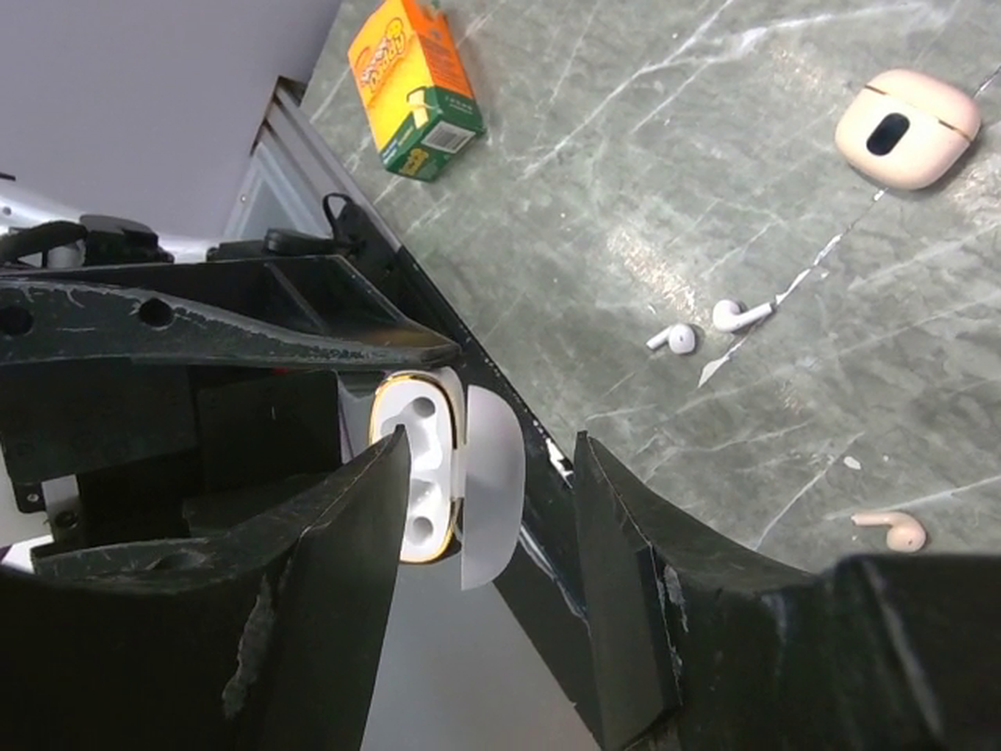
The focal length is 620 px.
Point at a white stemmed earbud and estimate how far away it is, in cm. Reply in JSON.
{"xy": [728, 319], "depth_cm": 33.9}
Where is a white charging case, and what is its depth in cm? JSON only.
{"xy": [426, 402], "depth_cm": 15.8}
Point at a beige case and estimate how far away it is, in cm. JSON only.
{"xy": [943, 116], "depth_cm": 26.3}
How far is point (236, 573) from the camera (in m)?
0.066
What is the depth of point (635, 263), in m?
0.388
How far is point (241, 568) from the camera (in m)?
0.069
